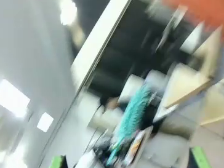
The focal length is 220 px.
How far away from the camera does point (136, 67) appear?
5.756m

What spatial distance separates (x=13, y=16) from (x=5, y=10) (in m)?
0.170

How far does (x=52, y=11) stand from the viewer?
2857 millimetres

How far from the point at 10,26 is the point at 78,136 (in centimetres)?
434.8

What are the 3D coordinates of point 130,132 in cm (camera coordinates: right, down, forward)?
(8.0, 20.8, 95.8)

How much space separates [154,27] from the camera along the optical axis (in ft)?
18.560

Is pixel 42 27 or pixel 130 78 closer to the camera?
pixel 42 27

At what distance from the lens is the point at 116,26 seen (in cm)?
553.9

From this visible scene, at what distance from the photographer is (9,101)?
2.767 m

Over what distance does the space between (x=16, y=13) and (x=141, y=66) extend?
4.023m

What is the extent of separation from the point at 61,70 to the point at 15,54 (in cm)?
164.3

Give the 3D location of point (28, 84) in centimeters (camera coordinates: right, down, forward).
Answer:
(-119.2, -0.7, 306.7)

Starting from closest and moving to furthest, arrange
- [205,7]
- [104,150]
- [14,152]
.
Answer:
[205,7]
[104,150]
[14,152]

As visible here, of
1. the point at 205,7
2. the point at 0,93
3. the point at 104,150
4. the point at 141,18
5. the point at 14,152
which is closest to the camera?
the point at 205,7

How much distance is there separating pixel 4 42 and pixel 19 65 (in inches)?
20.82

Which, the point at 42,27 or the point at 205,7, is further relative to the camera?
the point at 42,27

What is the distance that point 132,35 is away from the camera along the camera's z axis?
18.554ft

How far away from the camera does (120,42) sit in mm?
5663

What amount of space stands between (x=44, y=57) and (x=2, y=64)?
94.8cm

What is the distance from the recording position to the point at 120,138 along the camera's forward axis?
3.154 feet

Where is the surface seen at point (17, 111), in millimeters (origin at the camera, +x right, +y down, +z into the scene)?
(-1381, 399, 3070)

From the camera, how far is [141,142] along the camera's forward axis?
102.23 inches

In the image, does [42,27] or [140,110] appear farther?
[42,27]
